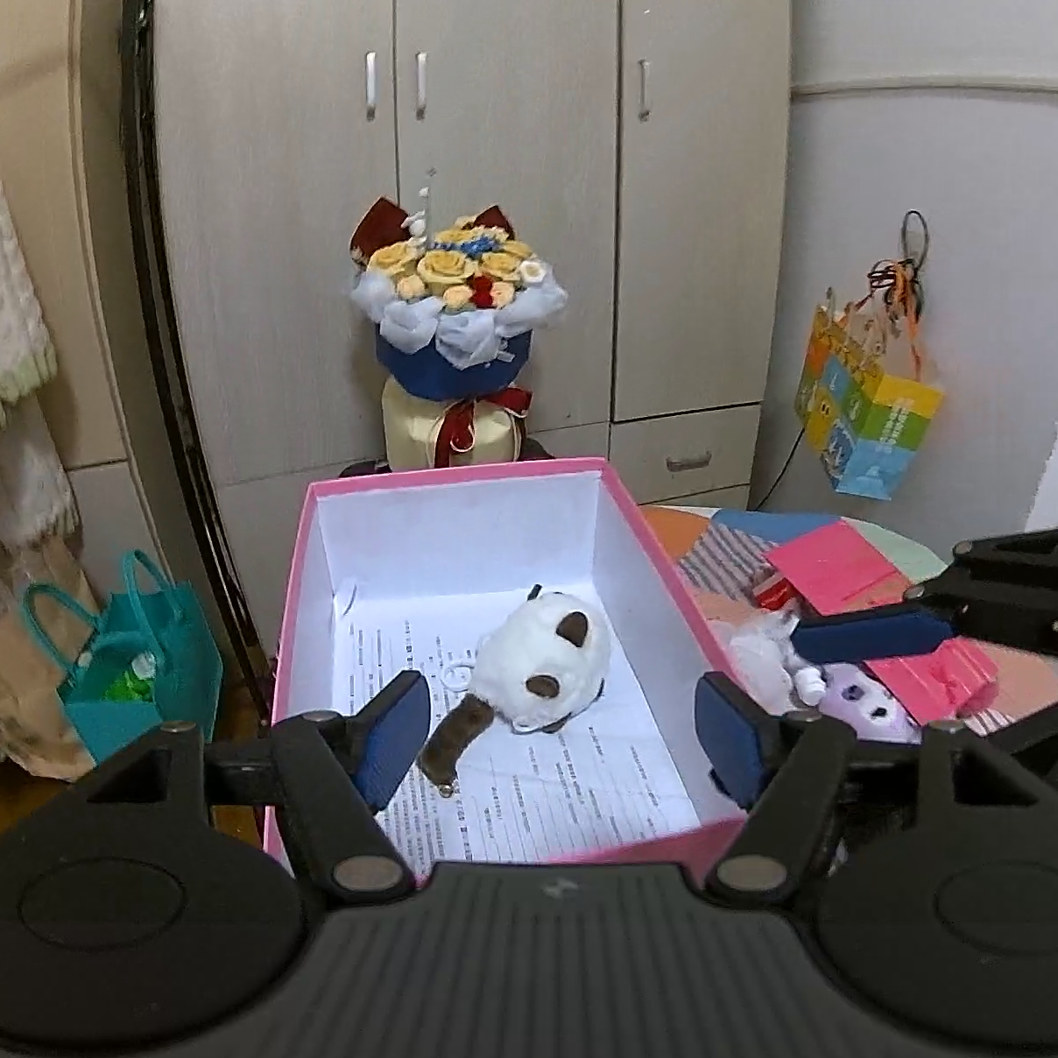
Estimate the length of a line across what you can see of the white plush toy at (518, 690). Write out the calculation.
Actual span ≈ 14.2 cm
Endpoints: (430, 782), (601, 606)
Span in the image = sqrt((601 - 430)^2 + (782 - 606)^2) = 245 px
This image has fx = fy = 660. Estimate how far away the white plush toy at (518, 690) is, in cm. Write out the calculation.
Distance from the camera = focal length * actual span / span in the image = 660 * 14.2 / 245 = 38.3 cm
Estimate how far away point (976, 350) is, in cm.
73.7
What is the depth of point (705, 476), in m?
1.323
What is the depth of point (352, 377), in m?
0.960
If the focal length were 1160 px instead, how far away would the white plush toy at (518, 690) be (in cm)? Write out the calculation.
Distance from the camera = focal length * actual span / span in the image = 1160 * 14.2 / 245 = 67.2 cm
